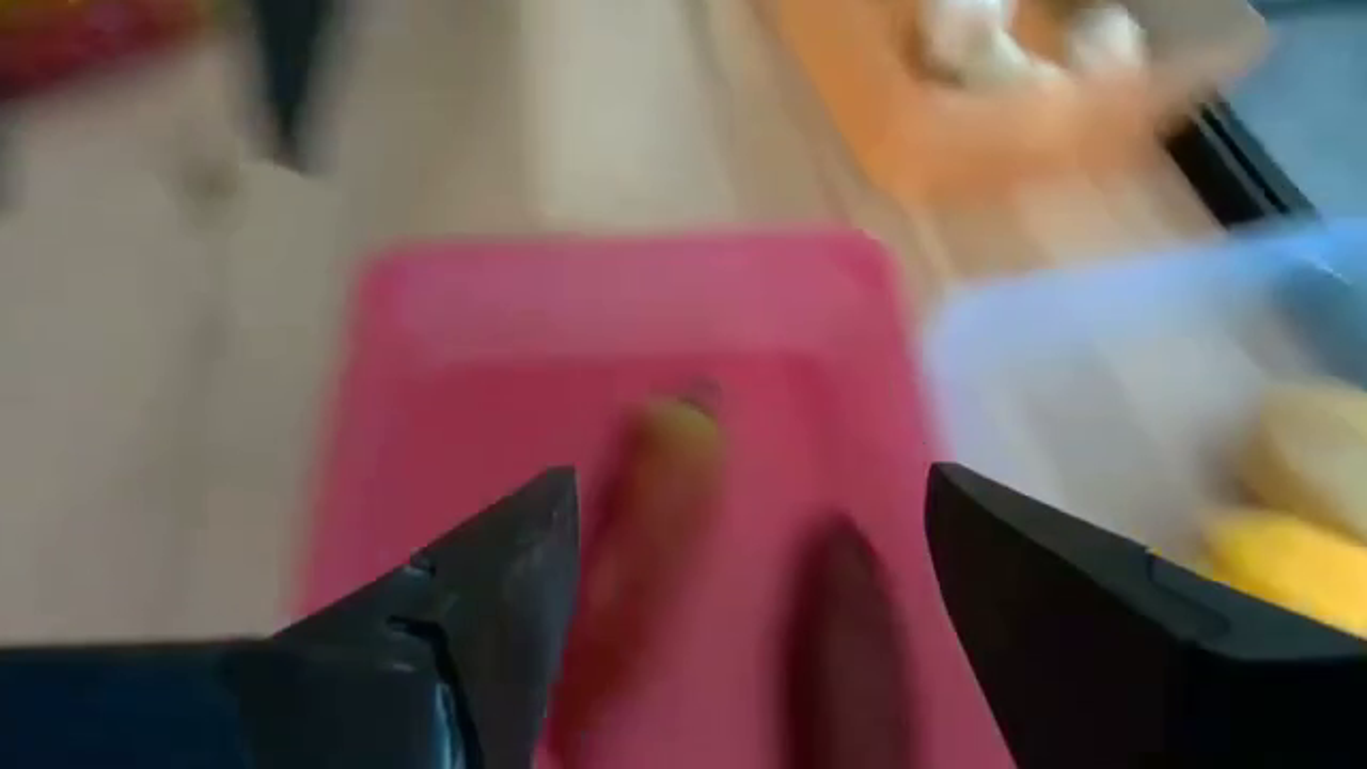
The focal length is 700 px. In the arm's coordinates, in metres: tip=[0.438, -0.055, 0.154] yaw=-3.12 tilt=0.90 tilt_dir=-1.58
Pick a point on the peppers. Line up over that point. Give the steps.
Peppers: pixel (654, 513)
Where the gripper would land: (698, 662)
Offset right in the image ≈ -0.015 m
Offset up in the image ≈ 0.040 m
Image right, in the arm's axes = (cos(yaw), sin(yaw)) = (cos(-3.12), sin(-3.12)) = (-1.000, -0.022)
Image up, in the arm's axes = (-sin(yaw), cos(yaw)) = (0.022, -1.000)
Move = offset right * image right + offset up * image up = -0.015 * (-1.000, -0.022) + 0.040 * (0.022, -1.000) = (0.016, -0.040) m
New position = tip + move = (0.438, -0.055) + (0.016, -0.040) = (0.454, -0.095) m
Length of the move = sqrt(0.016^2 + (-0.040)^2) = 0.043 m
Lined up already (within 0.02 m)? 0.043 >= 0.02, so no
